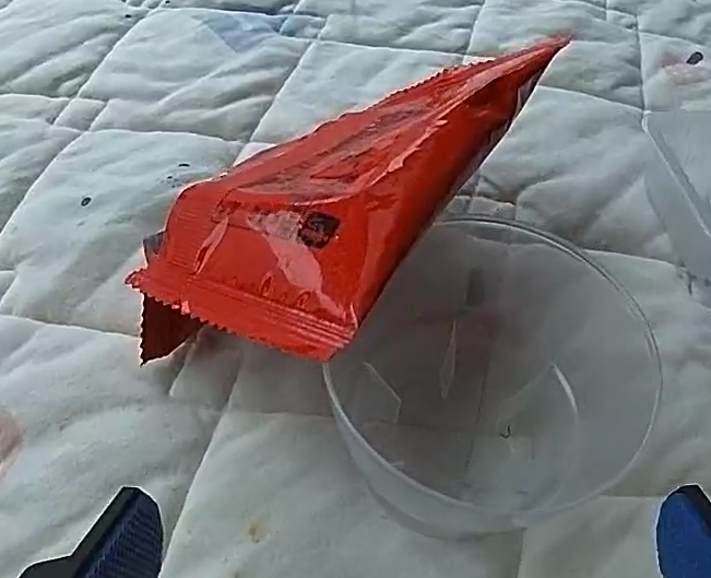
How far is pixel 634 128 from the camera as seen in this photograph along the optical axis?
0.235 metres

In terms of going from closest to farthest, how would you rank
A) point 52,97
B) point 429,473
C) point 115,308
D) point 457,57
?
1. point 429,473
2. point 115,308
3. point 52,97
4. point 457,57

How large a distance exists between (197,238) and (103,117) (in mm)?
109

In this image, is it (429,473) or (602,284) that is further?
(602,284)

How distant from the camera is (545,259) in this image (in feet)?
0.642

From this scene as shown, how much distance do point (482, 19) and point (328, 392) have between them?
18.9cm

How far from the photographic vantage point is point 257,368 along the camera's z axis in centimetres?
16.8

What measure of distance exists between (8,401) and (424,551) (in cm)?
11.1

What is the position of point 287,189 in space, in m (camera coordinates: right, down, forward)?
(-0.014, -0.021, 0.138)

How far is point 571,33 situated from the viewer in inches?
10.68

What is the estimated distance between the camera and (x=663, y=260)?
0.198 m

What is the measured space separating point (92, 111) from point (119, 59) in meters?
0.033

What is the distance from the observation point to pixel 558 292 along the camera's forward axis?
0.188 metres

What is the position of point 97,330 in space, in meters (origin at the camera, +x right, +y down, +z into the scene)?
(-0.069, 0.011, 0.171)

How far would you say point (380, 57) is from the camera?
0.250 metres

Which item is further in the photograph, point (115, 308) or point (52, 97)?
point (52, 97)

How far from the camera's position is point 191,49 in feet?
0.807

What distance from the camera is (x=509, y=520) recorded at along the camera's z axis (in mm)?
148

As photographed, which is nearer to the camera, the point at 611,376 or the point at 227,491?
the point at 227,491

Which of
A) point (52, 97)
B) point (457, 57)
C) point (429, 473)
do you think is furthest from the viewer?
point (457, 57)

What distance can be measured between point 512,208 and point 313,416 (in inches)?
3.69

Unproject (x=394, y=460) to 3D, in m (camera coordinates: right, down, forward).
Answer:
(0.009, 0.041, 0.156)

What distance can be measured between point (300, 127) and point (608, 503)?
0.152 meters
